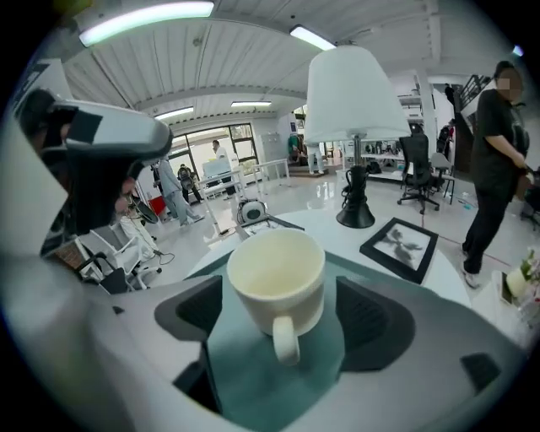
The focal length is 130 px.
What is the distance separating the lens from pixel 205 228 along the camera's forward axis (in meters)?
2.057

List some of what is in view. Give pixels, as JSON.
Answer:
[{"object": "cup", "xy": [274, 278]}]

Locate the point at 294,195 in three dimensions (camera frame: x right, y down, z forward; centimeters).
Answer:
(46.8, -42.6, 269.1)

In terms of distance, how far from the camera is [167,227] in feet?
8.155

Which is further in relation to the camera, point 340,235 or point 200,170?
point 200,170

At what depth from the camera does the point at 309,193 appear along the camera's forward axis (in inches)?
101.41

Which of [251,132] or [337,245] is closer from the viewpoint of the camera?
[337,245]

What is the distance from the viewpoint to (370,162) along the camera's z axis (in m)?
2.385

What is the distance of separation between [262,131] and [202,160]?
255.0 cm

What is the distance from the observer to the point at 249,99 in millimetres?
2952

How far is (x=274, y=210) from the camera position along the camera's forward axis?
85.34 inches

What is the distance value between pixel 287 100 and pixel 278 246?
5.045 meters

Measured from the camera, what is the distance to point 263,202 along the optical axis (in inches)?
105.42

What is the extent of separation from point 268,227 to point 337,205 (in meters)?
1.883

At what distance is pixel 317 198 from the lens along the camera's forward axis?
7.403 ft

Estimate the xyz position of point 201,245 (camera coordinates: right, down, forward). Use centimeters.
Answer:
(-98.5, 41.7, 160.8)

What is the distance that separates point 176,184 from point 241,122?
11.873 ft

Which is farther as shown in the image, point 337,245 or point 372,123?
point 337,245
